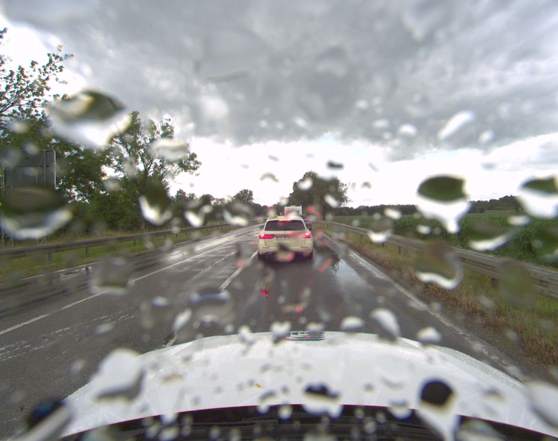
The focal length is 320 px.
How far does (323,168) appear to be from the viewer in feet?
222

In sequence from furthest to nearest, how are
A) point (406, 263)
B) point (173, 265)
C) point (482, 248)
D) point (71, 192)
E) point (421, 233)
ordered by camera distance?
point (71, 192) > point (421, 233) > point (482, 248) > point (173, 265) > point (406, 263)

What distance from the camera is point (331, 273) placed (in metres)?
7.95

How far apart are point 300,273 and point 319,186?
57523 mm

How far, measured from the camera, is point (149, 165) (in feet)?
96.0

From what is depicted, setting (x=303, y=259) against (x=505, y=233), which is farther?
(x=505, y=233)

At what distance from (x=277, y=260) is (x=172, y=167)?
953 inches

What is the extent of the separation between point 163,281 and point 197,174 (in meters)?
26.3

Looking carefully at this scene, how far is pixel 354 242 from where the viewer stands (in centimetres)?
1482

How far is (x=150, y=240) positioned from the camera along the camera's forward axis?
2144 cm

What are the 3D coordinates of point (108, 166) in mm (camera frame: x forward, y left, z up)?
(27457, 14327, 4511)

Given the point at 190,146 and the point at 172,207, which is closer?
the point at 190,146

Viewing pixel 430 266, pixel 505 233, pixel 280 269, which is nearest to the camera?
pixel 430 266

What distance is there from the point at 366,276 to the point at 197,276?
13.8ft

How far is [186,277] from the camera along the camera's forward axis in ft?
26.1

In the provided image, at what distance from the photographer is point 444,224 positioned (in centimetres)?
2242

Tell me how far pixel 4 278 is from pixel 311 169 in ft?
200

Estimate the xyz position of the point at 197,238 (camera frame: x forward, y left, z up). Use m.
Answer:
(24.04, 6.01, -1.30)

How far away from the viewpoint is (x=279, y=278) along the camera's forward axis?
964 cm

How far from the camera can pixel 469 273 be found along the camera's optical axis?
6.94 meters

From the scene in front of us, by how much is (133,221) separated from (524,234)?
46.6 meters

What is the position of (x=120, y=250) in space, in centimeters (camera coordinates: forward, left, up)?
(1541, 743, -139)

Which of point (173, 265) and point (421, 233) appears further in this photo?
point (421, 233)
